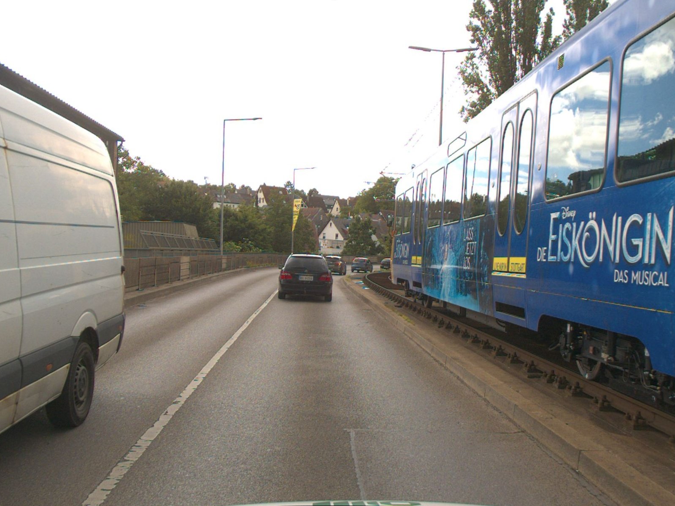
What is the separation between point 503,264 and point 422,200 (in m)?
7.06

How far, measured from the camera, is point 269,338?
12.1 metres

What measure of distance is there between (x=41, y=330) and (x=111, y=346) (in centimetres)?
179

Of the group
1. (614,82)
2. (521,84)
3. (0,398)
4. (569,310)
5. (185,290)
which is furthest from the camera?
(185,290)

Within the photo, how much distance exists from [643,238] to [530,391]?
7.59 feet

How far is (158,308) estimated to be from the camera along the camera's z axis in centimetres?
1728

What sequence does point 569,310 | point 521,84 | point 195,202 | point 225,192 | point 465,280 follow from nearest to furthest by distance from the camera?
1. point 569,310
2. point 521,84
3. point 465,280
4. point 225,192
5. point 195,202

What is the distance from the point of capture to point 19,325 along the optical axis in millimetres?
4427

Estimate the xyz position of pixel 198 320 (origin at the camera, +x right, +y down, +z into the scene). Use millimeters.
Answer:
(-3038, 1402, 14895)

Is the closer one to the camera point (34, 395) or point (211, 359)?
point (34, 395)

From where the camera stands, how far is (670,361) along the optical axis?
4.86 meters

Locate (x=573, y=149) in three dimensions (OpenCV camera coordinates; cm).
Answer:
(423, -176, 1225)

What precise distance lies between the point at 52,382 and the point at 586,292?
4590 mm

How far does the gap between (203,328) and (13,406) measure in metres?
8.81

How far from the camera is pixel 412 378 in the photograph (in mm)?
8500

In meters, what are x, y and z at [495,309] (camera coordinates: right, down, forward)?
(2.16, 0.74, 9.37)

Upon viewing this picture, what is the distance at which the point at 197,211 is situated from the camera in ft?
233

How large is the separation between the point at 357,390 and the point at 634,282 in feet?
11.0

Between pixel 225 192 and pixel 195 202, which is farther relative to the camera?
pixel 195 202

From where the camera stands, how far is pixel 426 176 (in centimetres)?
1536

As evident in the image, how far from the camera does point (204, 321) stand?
14707 millimetres

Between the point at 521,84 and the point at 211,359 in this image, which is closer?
the point at 521,84

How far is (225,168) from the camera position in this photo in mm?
49473
